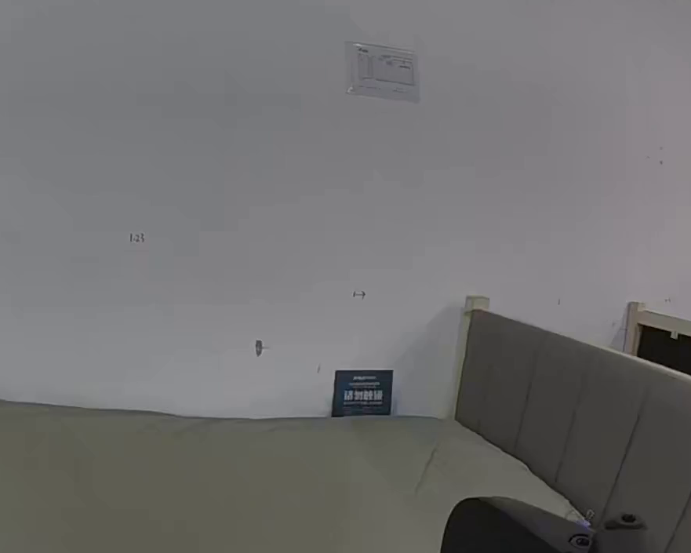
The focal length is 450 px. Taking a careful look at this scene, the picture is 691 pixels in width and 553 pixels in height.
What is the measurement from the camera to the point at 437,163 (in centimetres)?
127.7

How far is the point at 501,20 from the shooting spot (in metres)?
1.309

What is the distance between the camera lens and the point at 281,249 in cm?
116.8

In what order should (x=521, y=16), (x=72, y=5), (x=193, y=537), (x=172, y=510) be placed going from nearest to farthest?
(x=193, y=537), (x=172, y=510), (x=72, y=5), (x=521, y=16)

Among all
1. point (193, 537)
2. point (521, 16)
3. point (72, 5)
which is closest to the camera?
point (193, 537)

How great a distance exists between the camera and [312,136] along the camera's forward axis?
1.168 metres

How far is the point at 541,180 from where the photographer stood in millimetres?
1389

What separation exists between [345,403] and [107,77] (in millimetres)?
1125

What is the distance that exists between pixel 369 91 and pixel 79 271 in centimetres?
94.0

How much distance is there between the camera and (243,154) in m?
1.119

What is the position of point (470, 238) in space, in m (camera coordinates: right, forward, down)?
(0.376, 1.324, -0.109)

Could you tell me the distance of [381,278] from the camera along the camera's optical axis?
1254mm

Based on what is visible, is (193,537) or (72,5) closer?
(193,537)

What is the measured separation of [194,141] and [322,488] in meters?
0.882

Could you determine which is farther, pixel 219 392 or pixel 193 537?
pixel 219 392

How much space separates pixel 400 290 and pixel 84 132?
3.185 feet

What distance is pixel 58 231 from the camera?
38.99 inches

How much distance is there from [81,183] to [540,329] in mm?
1183

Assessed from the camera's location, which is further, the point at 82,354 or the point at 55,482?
the point at 82,354

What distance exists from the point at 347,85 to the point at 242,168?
38.0 cm

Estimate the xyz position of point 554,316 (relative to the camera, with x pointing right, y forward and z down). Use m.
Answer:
(0.717, 1.444, 0.127)

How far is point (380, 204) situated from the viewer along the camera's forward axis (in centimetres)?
123.7

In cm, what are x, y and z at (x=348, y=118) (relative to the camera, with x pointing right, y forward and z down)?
(2.5, 119.2, -43.0)
